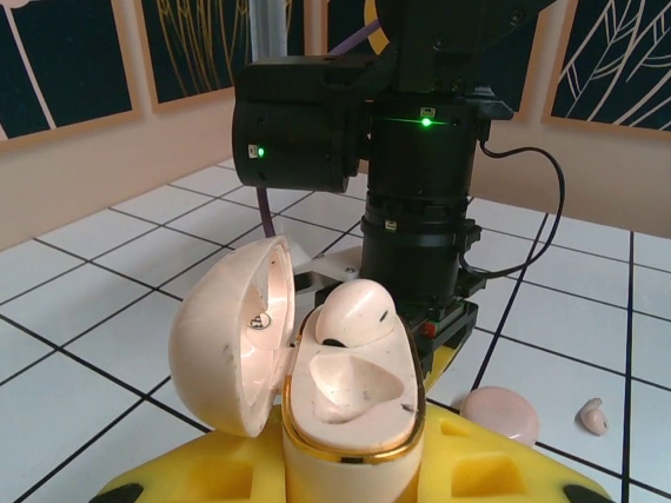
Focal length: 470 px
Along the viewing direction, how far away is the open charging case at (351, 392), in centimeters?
7.7
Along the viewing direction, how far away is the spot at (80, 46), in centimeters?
52.8
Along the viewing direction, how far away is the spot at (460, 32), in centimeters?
18.8
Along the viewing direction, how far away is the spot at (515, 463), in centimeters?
6.8
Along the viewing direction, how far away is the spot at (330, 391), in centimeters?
7.6
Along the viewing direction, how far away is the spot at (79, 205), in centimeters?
57.1
